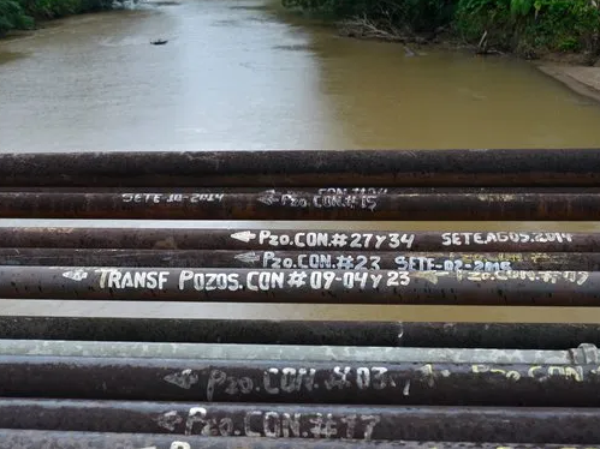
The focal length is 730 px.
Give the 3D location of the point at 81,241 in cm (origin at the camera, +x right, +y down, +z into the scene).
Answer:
(-63, 5, 208)

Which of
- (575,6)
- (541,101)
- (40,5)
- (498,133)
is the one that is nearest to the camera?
(498,133)

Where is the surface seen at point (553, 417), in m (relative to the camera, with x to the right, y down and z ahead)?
(0.40, 0.31, 1.18)

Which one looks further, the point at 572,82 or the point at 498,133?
the point at 572,82

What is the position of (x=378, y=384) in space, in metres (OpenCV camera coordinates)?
(0.14, 0.28, 1.30)

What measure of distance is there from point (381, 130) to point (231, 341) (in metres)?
7.81

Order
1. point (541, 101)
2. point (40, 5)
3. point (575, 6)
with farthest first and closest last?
1. point (40, 5)
2. point (575, 6)
3. point (541, 101)

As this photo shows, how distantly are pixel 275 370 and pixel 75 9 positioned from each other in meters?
28.9

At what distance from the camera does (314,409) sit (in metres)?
1.22

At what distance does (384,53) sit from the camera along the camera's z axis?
50.9ft

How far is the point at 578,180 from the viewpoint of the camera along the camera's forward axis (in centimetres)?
209

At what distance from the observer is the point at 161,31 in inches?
813

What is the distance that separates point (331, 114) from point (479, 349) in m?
8.84

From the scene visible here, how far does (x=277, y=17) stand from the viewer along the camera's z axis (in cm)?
2361

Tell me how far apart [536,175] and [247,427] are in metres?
1.27

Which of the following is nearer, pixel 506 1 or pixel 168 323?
pixel 168 323

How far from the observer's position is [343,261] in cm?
184

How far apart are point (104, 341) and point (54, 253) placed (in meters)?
0.45

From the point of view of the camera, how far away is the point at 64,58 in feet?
53.3

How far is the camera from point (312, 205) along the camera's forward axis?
6.75 ft

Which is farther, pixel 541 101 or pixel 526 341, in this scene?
pixel 541 101

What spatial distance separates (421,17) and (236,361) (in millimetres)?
17793

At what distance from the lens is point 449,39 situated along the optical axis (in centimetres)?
1676
